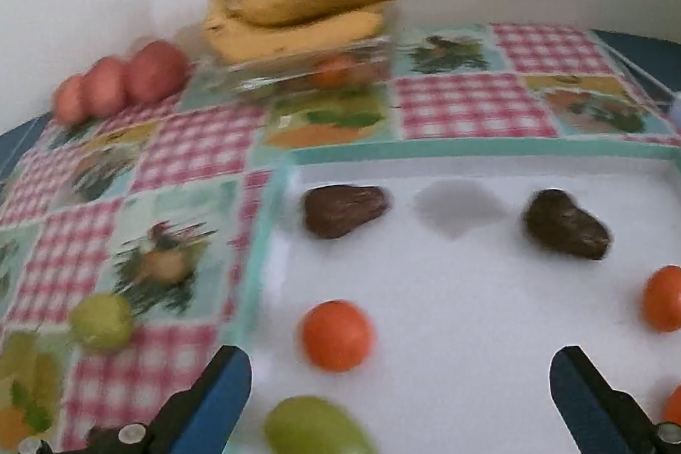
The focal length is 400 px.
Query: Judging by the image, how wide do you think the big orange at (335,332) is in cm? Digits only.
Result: 3.4
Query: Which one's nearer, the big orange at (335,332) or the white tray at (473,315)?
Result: big orange
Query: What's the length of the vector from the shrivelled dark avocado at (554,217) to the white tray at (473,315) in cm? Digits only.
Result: 7.0
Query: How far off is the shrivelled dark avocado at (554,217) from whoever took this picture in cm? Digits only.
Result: 21.0
